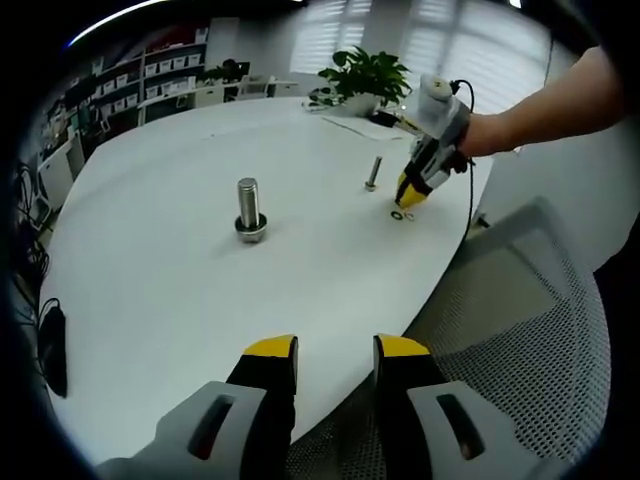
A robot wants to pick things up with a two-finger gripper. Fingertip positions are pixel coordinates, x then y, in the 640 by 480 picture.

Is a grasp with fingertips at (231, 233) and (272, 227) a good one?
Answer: No

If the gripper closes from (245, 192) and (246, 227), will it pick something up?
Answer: Yes

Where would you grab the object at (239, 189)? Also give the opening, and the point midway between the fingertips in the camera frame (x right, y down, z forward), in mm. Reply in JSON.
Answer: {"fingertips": [[231, 214], [267, 203]], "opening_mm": 40, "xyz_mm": [-84, -36, 203]}

